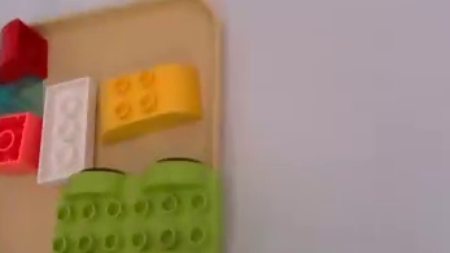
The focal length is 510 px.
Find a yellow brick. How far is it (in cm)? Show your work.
Location: (158, 97)
Edges: (100, 113), (199, 87)
Apparent span = sqrt((199 - 100)^2 + (113 - 87)^2) = 102 px
Actual span: about 6.0 cm
Depth = focal length * actual span / apparent span = 510 * 6.0 / 102 = 30.0 cm
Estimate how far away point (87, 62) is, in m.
0.341
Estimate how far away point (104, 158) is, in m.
0.304
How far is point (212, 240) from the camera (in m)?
0.240
